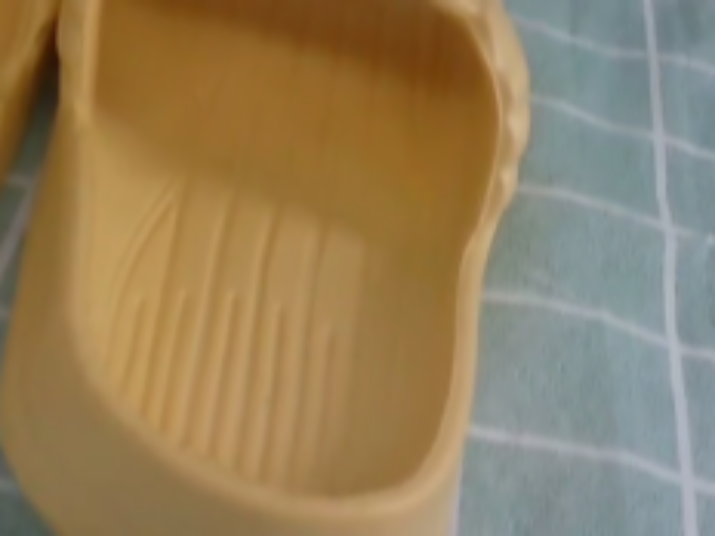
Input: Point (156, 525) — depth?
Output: roughly 23.2cm
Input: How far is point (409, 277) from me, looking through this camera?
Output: roughly 30.4cm
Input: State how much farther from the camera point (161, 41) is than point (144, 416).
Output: roughly 8.9cm
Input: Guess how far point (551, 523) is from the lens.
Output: roughly 28.5cm
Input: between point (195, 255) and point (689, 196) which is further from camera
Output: point (689, 196)
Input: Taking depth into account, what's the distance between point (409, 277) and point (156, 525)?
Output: roughly 9.1cm
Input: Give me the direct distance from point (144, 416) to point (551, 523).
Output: roughly 8.0cm
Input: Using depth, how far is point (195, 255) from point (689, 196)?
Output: roughly 14.0cm
